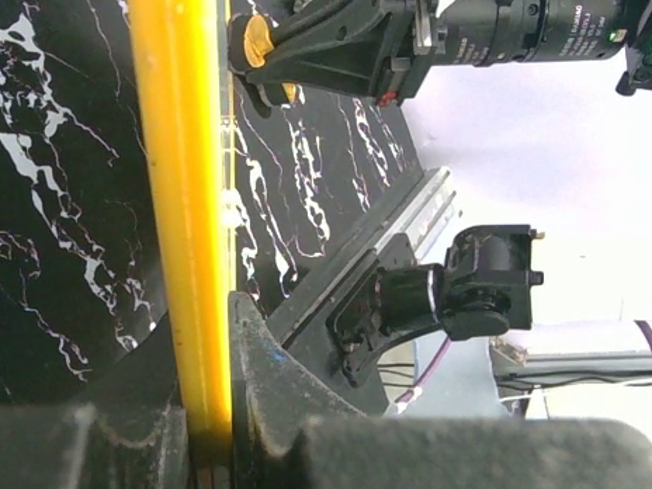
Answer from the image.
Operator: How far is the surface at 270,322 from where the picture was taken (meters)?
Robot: About 0.465 meters
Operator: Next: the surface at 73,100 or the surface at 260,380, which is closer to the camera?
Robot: The surface at 260,380
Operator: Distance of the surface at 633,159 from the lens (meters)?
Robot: About 0.753 meters
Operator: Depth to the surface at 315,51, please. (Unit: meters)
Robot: About 0.358 meters
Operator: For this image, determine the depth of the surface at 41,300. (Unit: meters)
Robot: About 0.296 meters
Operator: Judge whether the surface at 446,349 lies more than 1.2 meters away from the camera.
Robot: No
